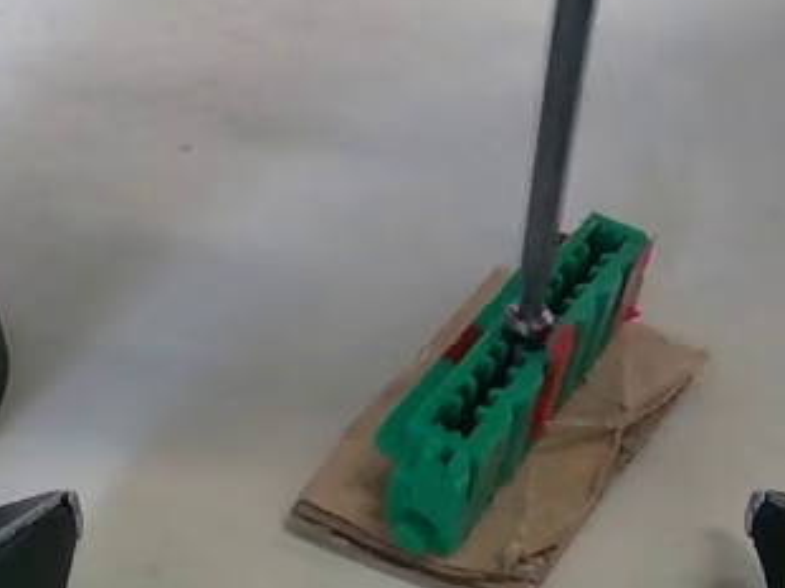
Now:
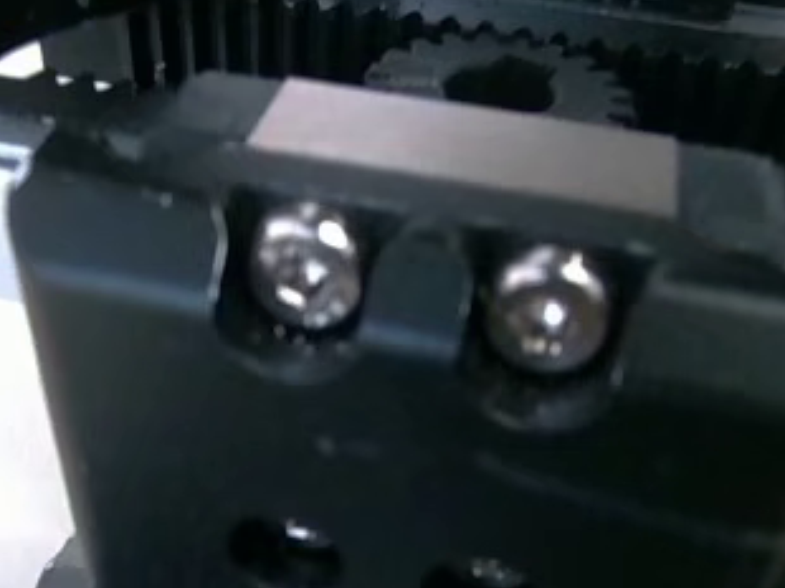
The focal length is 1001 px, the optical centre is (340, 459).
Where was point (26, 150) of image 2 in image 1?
out of view
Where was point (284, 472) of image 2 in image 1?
out of view
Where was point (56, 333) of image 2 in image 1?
out of view
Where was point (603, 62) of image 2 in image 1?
out of view
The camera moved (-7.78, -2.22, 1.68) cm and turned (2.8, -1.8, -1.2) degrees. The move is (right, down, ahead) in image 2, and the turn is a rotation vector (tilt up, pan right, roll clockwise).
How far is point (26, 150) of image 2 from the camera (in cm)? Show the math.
Match in image 1: out of view, so can't triangulate
Depth ≈ 5.6 cm
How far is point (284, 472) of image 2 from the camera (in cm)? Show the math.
Match in image 1: out of view, so can't triangulate
Depth ≈ 5.3 cm
